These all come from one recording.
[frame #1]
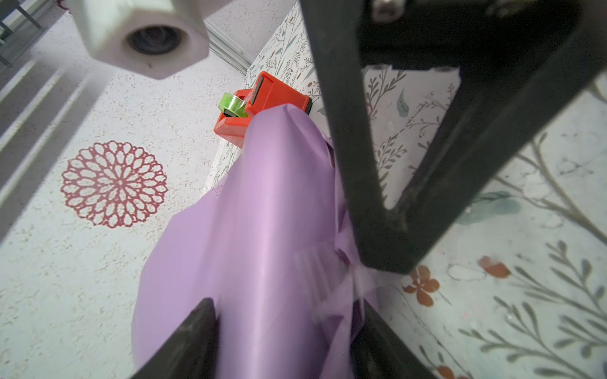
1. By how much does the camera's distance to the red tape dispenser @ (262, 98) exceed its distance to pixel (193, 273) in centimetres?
10.1 centimeters
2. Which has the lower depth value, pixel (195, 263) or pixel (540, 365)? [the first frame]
pixel (540, 365)
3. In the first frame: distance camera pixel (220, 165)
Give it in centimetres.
51.7 centimeters
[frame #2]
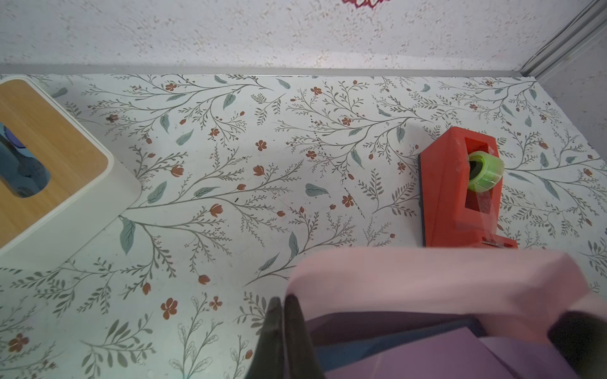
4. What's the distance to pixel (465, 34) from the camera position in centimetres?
40.1 centimeters
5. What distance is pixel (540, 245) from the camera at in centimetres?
27.8 centimeters
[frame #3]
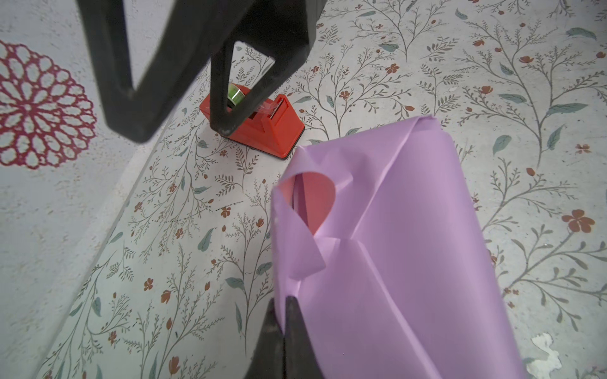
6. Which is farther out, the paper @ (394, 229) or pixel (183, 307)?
pixel (183, 307)
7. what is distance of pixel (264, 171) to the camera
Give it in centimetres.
30.7 centimeters
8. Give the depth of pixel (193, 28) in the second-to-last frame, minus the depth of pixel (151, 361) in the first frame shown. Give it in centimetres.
27.4 centimeters
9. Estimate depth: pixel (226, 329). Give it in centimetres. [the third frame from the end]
6.3 centimeters
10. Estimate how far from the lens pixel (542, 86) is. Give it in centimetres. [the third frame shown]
22.7 centimeters
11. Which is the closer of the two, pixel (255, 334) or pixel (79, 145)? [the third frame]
pixel (255, 334)
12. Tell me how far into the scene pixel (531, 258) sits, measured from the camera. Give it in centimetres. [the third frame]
17.0 centimeters
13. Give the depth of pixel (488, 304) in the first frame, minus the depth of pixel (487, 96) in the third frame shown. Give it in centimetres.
-16.1 centimeters
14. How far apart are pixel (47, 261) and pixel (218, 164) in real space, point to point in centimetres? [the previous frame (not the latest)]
18.6 centimeters
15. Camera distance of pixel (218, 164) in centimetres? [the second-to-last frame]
28.2 centimeters
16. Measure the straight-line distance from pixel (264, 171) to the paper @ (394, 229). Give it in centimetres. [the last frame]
22.7 centimeters
